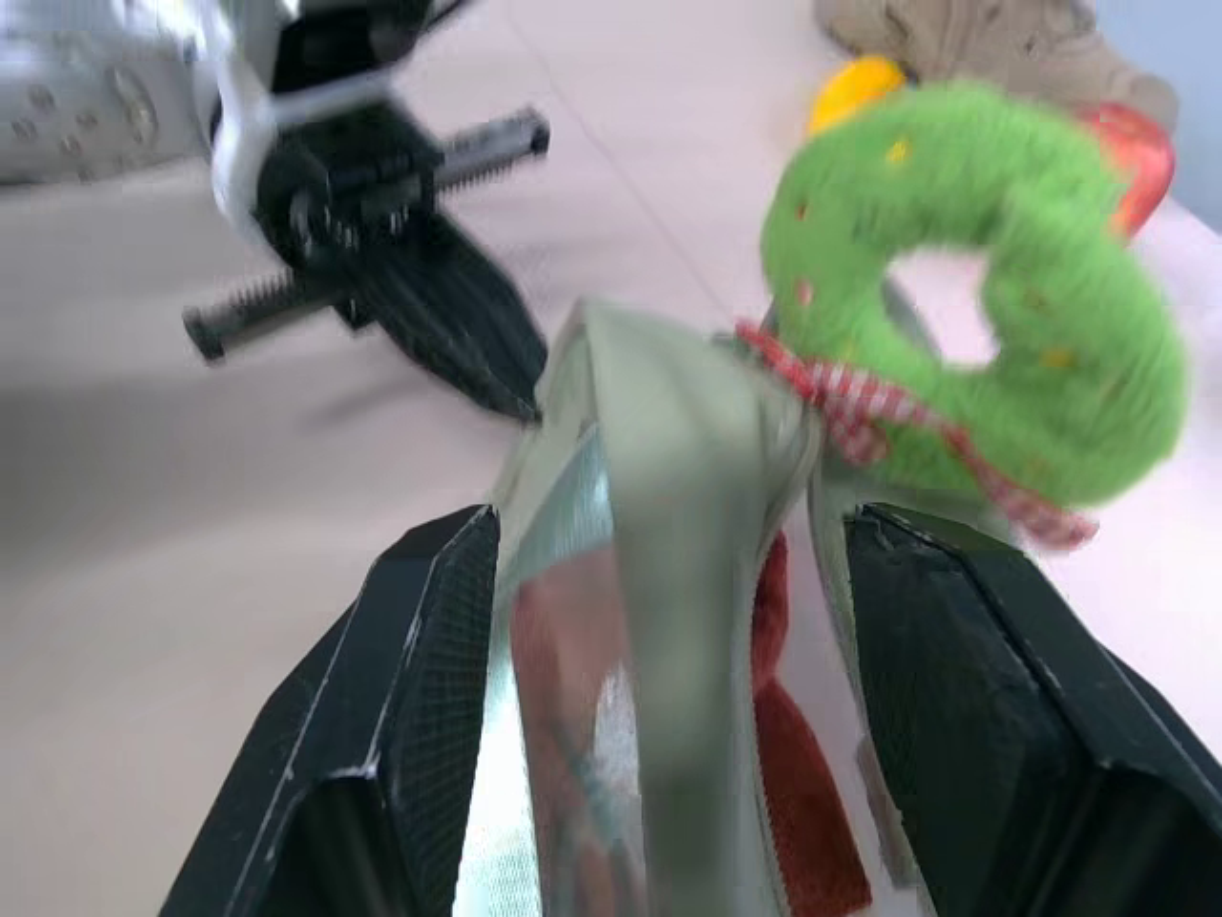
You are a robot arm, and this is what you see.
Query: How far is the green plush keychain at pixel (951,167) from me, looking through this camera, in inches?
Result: Approximately 4.9in
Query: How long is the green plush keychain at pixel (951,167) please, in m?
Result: Approximately 0.079m
